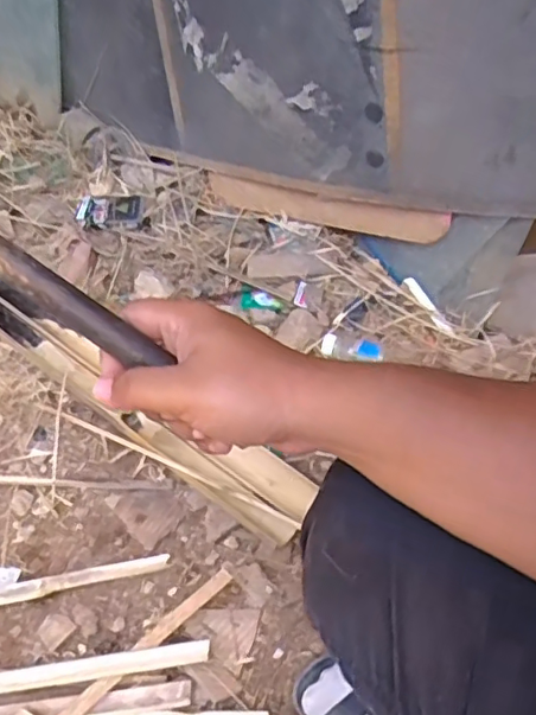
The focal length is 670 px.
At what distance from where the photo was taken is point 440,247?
38.68 inches

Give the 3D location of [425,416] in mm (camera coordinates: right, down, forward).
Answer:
(79, 30, 335)

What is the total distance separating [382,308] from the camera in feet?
3.335

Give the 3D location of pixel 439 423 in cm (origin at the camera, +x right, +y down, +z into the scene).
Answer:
(8.6, 3.4, 33.2)

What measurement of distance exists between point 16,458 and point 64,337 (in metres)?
0.197

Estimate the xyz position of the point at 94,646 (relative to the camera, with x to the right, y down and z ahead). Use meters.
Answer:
(-0.203, 0.339, 0.778)

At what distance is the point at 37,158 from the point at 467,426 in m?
1.168

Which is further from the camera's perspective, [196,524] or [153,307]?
[196,524]

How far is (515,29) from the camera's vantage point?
75.9 centimetres

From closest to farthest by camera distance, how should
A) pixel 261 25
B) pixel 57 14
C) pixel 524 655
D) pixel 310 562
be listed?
pixel 524 655, pixel 310 562, pixel 261 25, pixel 57 14

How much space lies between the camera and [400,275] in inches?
41.09

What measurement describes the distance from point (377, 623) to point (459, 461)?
120 millimetres

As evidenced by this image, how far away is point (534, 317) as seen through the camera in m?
0.952

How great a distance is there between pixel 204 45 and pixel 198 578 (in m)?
0.768

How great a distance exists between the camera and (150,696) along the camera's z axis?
697mm

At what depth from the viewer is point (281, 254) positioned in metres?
1.068

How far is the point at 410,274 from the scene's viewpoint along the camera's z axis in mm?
1033

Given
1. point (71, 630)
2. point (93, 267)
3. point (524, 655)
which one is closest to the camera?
point (524, 655)

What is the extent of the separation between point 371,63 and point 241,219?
0.351 meters

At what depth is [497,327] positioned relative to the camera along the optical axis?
3.253 ft

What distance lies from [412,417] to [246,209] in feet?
2.921

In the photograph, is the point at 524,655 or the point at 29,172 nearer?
the point at 524,655

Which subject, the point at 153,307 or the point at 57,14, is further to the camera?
the point at 57,14
